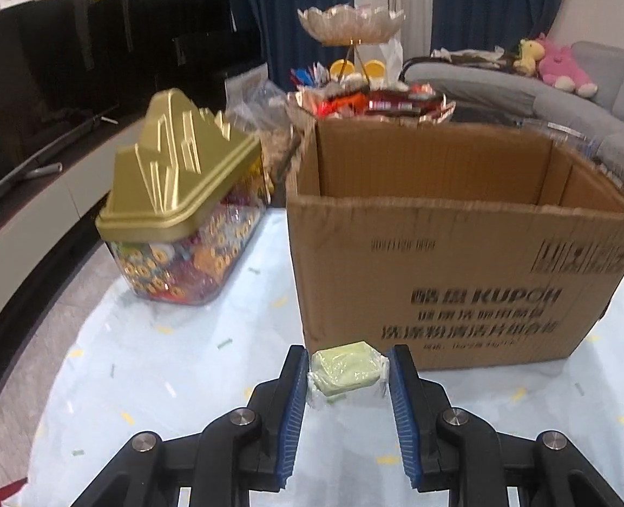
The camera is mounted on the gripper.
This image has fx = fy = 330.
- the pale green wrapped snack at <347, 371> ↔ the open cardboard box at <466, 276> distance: 10.0 cm
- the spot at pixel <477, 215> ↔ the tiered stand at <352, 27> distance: 47.1 cm
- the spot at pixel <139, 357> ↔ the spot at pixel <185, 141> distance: 20.9 cm
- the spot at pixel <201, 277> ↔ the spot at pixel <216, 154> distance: 12.8 cm
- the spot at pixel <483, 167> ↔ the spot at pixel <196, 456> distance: 30.5 cm
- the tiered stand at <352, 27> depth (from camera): 45.5 cm
